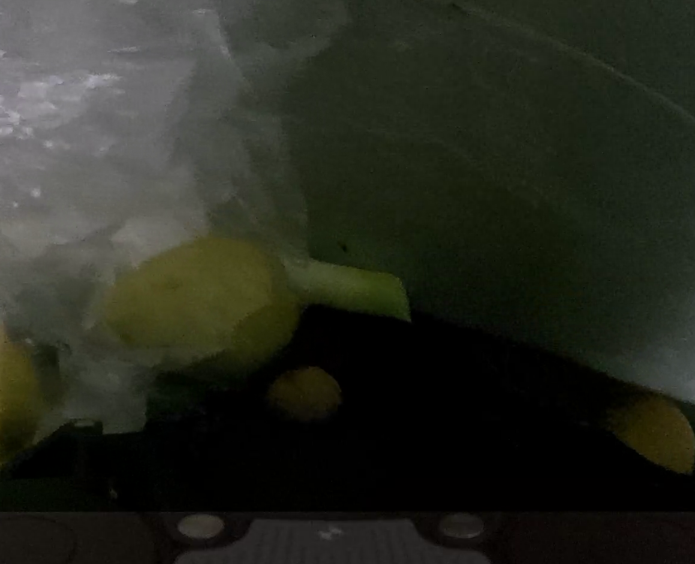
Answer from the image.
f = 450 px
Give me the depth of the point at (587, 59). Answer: about 4.0 inches
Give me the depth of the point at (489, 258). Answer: about 6.2 inches
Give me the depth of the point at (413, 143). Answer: about 5.2 inches
